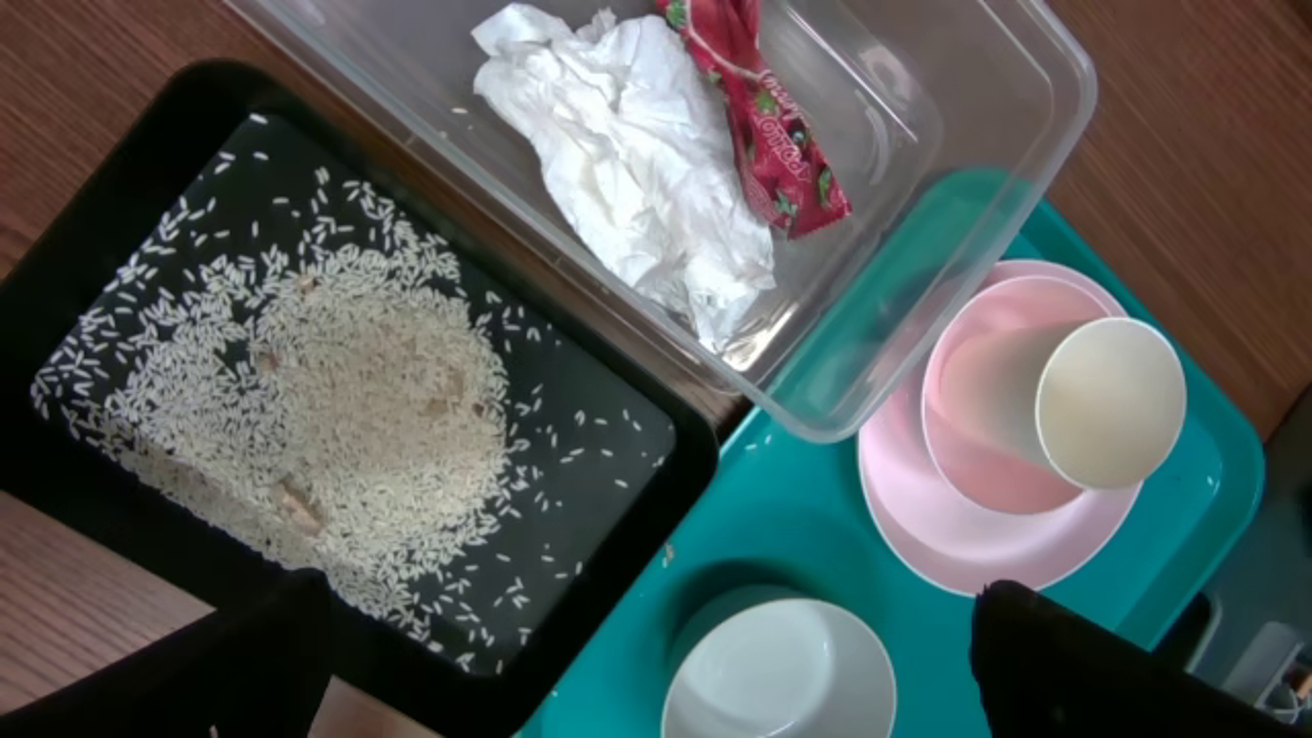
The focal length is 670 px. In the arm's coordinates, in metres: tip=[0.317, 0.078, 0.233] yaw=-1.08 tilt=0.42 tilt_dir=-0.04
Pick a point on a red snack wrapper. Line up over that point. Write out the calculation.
Red snack wrapper: pixel (794, 195)
Going straight down, the gripper lands at: (547, 393)
Gap right in the picture ≈ 0.102 m
Gap up in the picture ≈ 0.092 m
Picture right, in the arm's axes = (cos(yaw), sin(yaw)) = (cos(-1.08), sin(-1.08)) = (0.471, -0.882)
Picture up, in the arm's axes = (-sin(yaw), cos(yaw)) = (0.882, 0.471)
Move = gap right × picture right + gap up × picture up = 0.102 × (0.471, -0.882) + 0.092 × (0.882, 0.471) = (0.129, -0.047) m
New position = tip + move = (0.317, 0.078) + (0.129, -0.047) = (0.446, 0.031) m
Length of the move = √(0.129² + (-0.047)²) = 0.137 m
Lined up before the move (within 0.02 m)? 0.137 ≥ 0.02, so no
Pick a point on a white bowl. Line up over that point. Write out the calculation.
White bowl: pixel (786, 675)
Going straight down, the gripper lands at: (547, 393)
Gap right in the picture ≈ 0.129 m
Gap up in the picture ≈ -0.157 m
Picture right, in the arm's axes = (cos(yaw), sin(yaw)) = (cos(-1.08), sin(-1.08)) = (0.471, -0.882)
Picture up, in the arm's axes = (-sin(yaw), cos(yaw)) = (0.882, 0.471)
Move = gap right × picture right + gap up × picture up = 0.129 × (0.471, -0.882) + (-0.157) × (0.882, 0.471) = (-0.078, -0.188) m
New position = tip + move = (0.317, 0.078) + (-0.078, -0.188) = (0.239, -0.110) m
Length of the move = √((-0.078)² + (-0.188)²) = 0.204 m
Lined up before the move (within 0.02 m)? 0.204 ≥ 0.02, so no
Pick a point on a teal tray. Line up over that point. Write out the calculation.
Teal tray: pixel (775, 529)
Going straight down, the gripper lands at: (547, 393)
Gap right in the picture ≈ 0.121 m
Gap up in the picture ≈ -0.076 m
Picture right, in the arm's axes = (cos(yaw), sin(yaw)) = (cos(-1.08), sin(-1.08)) = (0.471, -0.882)
Picture up, in the arm's axes = (-sin(yaw), cos(yaw)) = (0.882, 0.471)
Move = gap right × picture right + gap up × picture up = 0.121 × (0.471, -0.882) + (-0.076) × (0.882, 0.471) = (-0.010, -0.143) m
New position = tip + move = (0.317, 0.078) + (-0.010, -0.143) = (0.307, -0.065) m
Length of the move = √((-0.010)² + (-0.143)²) = 0.143 m
Lined up before the move (within 0.02 m)? 0.143 ≥ 0.02, so no
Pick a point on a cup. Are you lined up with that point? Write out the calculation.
Cup: pixel (1062, 392)
Going straight down, the gripper lands at: (547, 393)
Gap right in the picture ≈ 0.231 m
Gap up in the picture ≈ 0.007 m
Picture right, in the arm's axes = (cos(yaw), sin(yaw)) = (cos(-1.08), sin(-1.08)) = (0.471, -0.882)
Picture up, in the arm's axes = (-sin(yaw), cos(yaw)) = (0.882, 0.471)
Move = gap right × picture right + gap up × picture up = 0.231 × (0.471, -0.882) + 0.007 × (0.882, 0.471) = (0.115, -0.200) m
New position = tip + move = (0.317, 0.078) + (0.115, -0.200) = (0.432, -0.122) m
Length of the move = √(0.115² + (-0.200)²) = 0.231 m
Lined up (within 0.02 m)? 0.231 ≥ 0.02, so no
